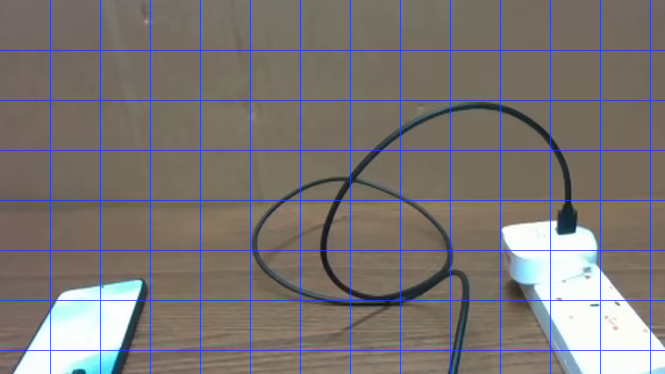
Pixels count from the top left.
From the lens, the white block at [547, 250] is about 404 millimeters away.
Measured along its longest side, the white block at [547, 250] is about 71 millimeters.
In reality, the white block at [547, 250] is 49 millimeters wide.
